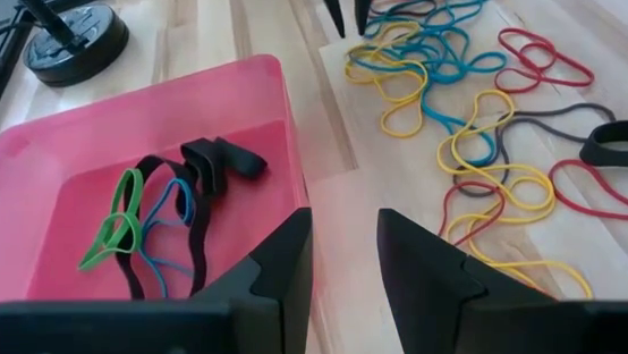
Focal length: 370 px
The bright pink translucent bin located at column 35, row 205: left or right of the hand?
Left, no doubt.

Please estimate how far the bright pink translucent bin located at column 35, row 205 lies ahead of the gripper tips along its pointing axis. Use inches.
7.5 in ahead.

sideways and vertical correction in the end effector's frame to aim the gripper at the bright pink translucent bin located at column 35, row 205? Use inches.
Move 10.1 in to the left and 3.7 in down.

